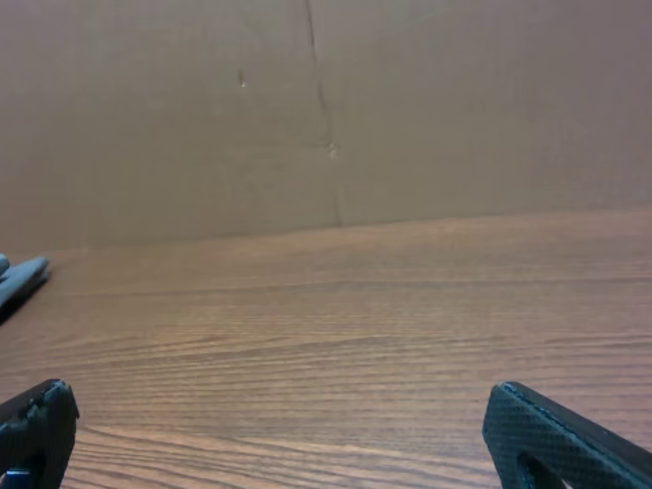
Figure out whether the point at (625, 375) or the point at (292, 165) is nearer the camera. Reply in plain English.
The point at (625, 375) is nearer the lens.
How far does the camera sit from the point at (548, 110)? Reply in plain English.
Depth: 54.1 cm.
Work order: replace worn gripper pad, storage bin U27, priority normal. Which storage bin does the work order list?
U27
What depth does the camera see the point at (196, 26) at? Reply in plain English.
Looks like 54.2 cm.
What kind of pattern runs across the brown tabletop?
Streaky wood grain
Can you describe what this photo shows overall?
A mostly empty brown surface with streaky wood grain stretches out in front of a plain tan-grey upright backdrop. Two dark gripper fingers poke in at the lower corners. Part of a grey-blue object is visible at the left edge.
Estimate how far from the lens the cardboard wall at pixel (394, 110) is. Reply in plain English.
I'd say 56.4 cm.
